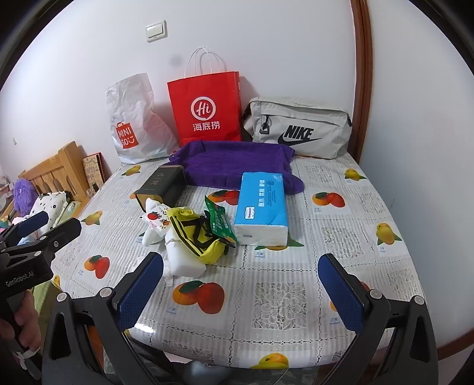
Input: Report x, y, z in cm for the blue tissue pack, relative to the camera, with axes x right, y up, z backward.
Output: (3.1, -3.5, -28.6)
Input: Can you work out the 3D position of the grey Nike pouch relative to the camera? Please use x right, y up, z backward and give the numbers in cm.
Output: (24.0, 22.6, -51.2)
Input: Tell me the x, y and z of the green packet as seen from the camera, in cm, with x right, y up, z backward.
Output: (-3.8, -4.5, -32.2)
